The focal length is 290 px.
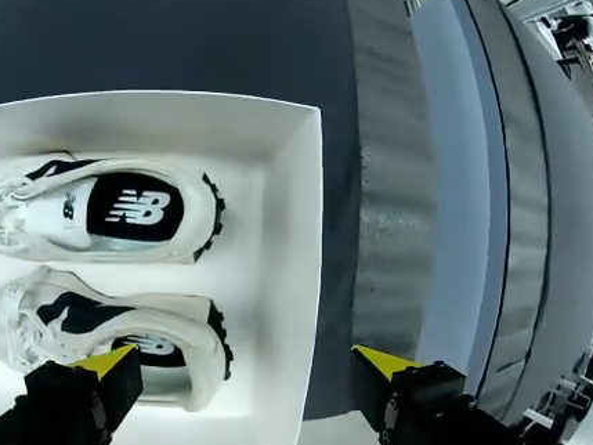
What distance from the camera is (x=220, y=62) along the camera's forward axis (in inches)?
11.57

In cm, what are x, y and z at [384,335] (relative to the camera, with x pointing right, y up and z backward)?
(12.1, -14.4, -35.2)

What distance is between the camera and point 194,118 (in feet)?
0.61

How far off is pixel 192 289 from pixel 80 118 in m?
0.20

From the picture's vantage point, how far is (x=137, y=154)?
26.1 cm

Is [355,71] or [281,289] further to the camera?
[355,71]

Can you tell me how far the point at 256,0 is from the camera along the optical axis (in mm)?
311

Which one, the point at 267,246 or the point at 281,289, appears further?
the point at 267,246

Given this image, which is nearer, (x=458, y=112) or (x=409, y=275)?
(x=409, y=275)

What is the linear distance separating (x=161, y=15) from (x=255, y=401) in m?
0.48

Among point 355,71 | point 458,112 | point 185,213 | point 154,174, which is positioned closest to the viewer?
point 185,213

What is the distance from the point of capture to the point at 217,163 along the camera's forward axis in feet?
0.94

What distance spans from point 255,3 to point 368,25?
17.2 centimetres

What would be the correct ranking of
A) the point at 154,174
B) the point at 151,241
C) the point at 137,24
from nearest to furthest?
the point at 154,174
the point at 151,241
the point at 137,24

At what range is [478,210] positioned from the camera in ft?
1.76

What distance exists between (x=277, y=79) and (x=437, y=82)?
322 mm

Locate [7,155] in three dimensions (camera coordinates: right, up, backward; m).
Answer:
(-0.317, 0.086, -0.200)

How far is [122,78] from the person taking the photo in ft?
0.84

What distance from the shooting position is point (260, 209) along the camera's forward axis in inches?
11.80

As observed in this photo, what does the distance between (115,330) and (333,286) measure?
0.23 meters

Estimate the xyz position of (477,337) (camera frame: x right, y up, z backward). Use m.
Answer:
(0.393, -0.228, -0.494)

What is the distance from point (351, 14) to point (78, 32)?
383 millimetres

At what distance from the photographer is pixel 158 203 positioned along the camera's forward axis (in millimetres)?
231
